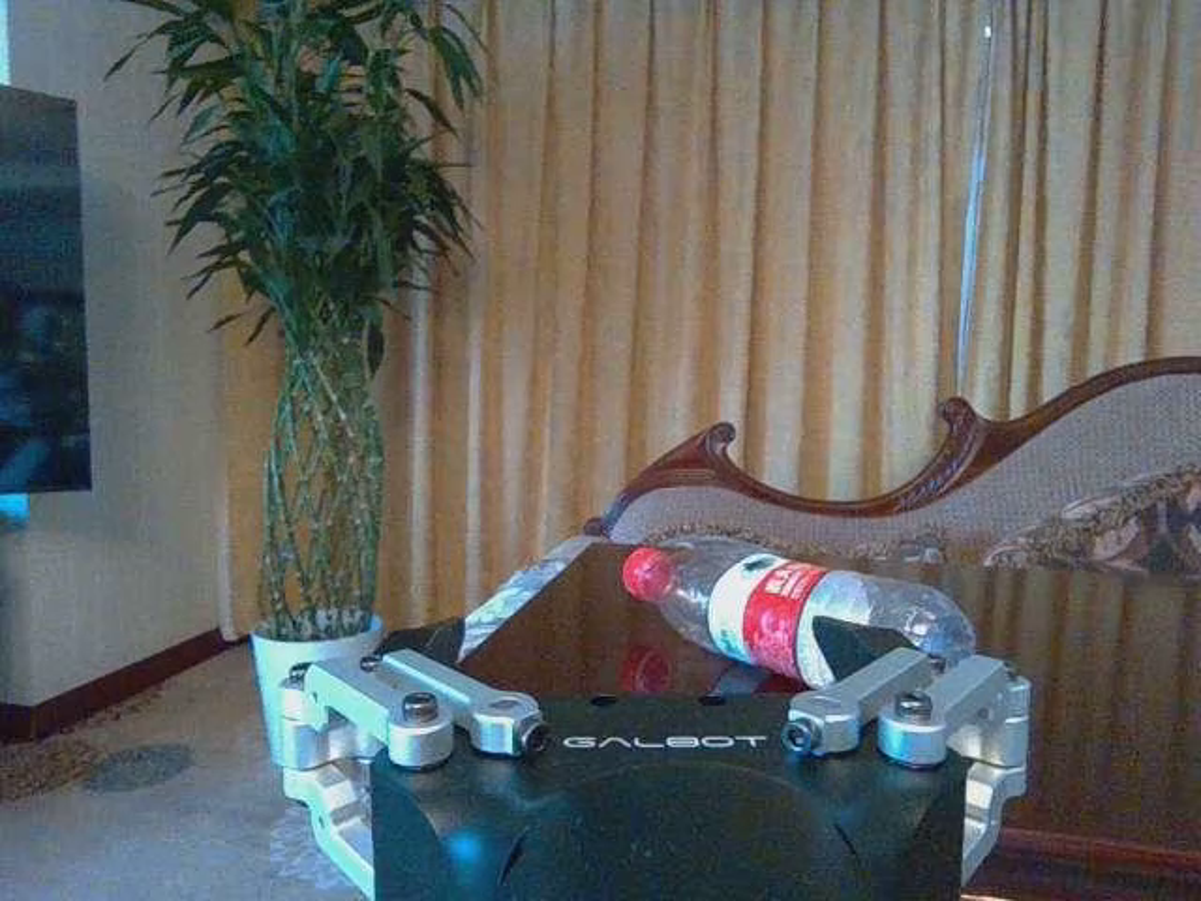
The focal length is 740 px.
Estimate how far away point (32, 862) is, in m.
1.487
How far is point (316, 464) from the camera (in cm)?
199.5
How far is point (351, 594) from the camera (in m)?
2.025
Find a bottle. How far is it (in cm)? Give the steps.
Pixel: (736, 599)
Edge pixels: (782, 673), (808, 564)
Span in the image = √((808 - 782)² + (673 - 564)²) = 112 px
Physical span ≈ 5.8 cm
Distance = focal length × physical span / span in the image = 740 × 5.8 / 112 = 38.3 cm
